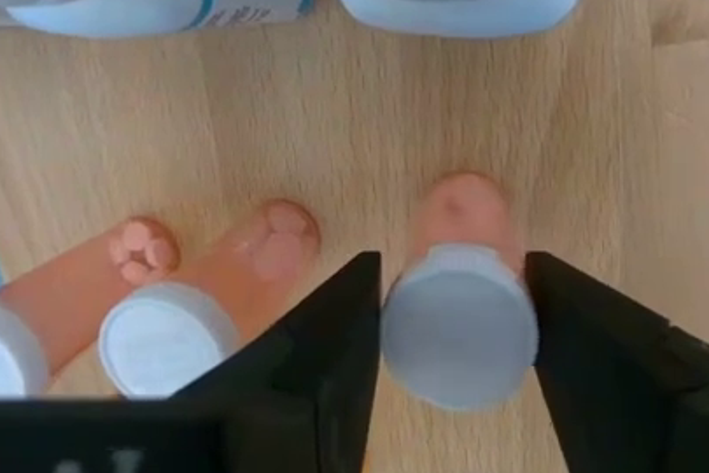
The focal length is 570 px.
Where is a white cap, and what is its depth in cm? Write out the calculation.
Pixel: (459, 331)
Edge pixels: (406, 273), (514, 389)
Apparent size = √((514 − 406)² + (389 − 273)²) = 158 px
Real size ≈ 2.6 cm
Distance = focal length × real size / apparent size = 570 × 2.6 / 158 = 9.4 cm
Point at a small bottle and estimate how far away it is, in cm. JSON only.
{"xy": [0, 342], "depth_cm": 11.9}
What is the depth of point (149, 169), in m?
0.169
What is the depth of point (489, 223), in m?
0.131
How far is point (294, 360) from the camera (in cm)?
6.4
